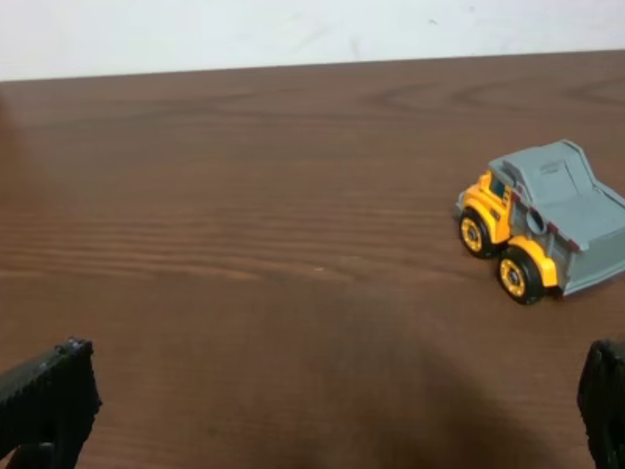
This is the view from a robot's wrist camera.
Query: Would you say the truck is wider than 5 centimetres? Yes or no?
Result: Yes
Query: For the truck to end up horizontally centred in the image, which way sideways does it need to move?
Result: Left
